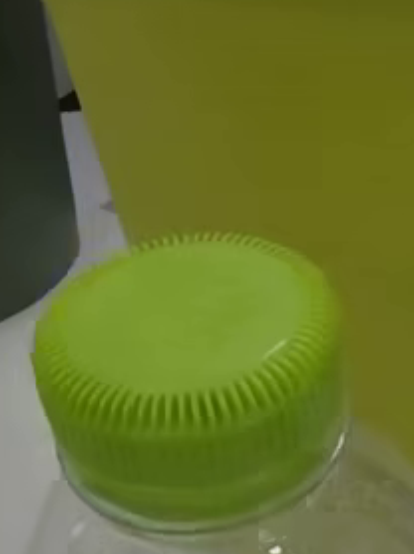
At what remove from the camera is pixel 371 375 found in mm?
183

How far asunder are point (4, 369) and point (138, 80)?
0.266 m

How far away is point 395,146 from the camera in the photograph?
5.57 inches

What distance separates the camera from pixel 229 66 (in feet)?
0.475

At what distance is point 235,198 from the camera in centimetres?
16.5

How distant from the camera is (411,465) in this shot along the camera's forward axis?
200 millimetres

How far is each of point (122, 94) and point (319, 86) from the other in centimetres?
4.9

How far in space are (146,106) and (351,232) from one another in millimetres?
49

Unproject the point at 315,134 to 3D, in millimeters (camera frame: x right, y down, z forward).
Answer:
(20, -25, 145)

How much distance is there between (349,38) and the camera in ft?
0.429

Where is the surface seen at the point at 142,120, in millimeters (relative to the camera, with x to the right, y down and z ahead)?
(-13, -32, 170)

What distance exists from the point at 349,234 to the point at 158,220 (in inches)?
2.04

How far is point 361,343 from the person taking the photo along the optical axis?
0.177 metres

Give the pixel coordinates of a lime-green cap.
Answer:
(194, 377)

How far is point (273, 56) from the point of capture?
139 mm
